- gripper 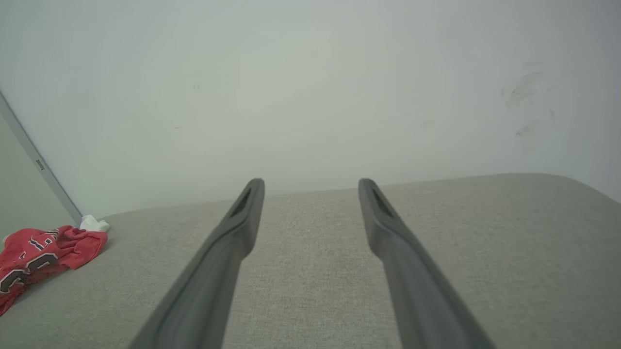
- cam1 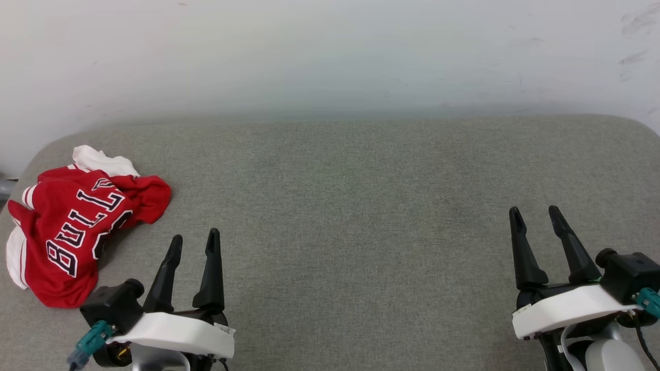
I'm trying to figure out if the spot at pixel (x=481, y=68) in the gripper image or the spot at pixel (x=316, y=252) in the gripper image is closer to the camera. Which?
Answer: The spot at pixel (x=316, y=252) in the gripper image is nearer the lens.
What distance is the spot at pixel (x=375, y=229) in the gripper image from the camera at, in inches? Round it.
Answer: That's 3 inches.
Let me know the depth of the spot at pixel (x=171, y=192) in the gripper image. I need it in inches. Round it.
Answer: About 30 inches from the camera.
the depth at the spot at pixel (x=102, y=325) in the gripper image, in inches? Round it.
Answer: Roughly 11 inches.
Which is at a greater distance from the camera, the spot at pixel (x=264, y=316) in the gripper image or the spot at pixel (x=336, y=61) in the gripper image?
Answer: The spot at pixel (x=336, y=61) in the gripper image is deeper.
